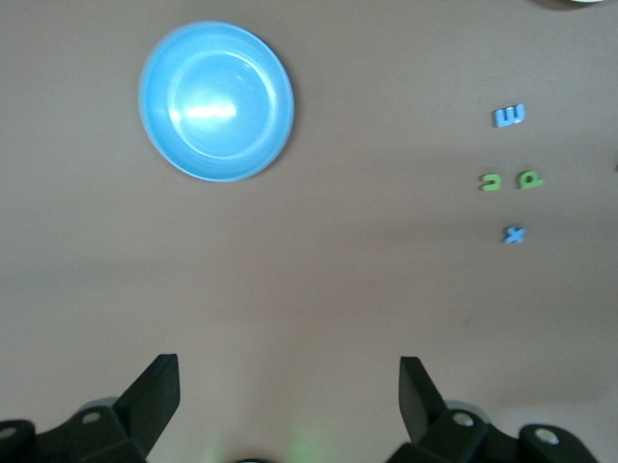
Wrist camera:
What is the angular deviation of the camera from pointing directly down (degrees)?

15

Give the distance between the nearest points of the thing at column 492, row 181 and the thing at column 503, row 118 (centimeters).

6.7

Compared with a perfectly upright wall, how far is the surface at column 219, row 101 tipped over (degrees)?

89

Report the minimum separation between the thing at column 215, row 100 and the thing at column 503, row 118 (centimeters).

27.7

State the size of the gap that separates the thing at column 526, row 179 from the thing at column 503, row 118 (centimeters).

7.1

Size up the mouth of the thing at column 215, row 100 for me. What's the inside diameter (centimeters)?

18.9

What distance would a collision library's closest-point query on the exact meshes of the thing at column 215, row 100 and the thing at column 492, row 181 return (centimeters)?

28.0

